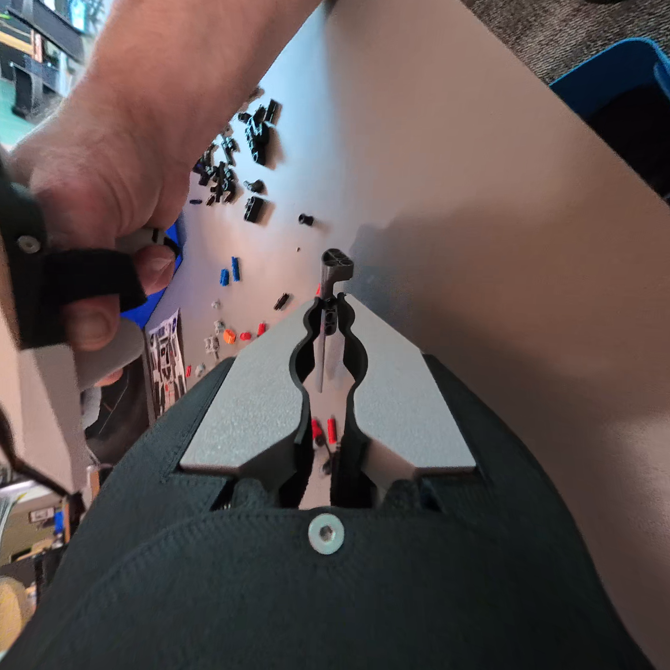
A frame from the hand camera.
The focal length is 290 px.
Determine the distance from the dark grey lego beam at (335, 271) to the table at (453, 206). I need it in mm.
61 mm
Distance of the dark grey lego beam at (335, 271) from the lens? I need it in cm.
14.0 cm
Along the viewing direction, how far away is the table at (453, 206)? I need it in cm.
13.5 cm
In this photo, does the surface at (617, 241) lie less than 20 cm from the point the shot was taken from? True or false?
True
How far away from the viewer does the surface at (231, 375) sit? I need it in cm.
8.7 cm
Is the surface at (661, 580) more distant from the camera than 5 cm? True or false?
True
